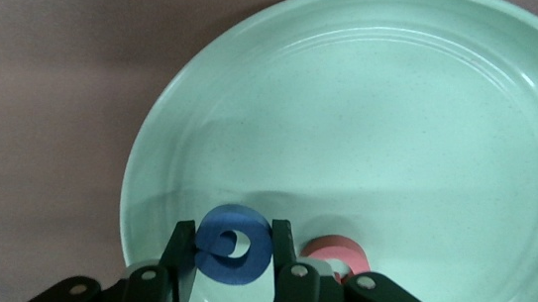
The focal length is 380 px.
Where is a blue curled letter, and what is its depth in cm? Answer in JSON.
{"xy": [214, 234], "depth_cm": 14.4}
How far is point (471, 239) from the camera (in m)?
0.168
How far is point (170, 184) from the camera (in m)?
0.165
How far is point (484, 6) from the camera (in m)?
0.123
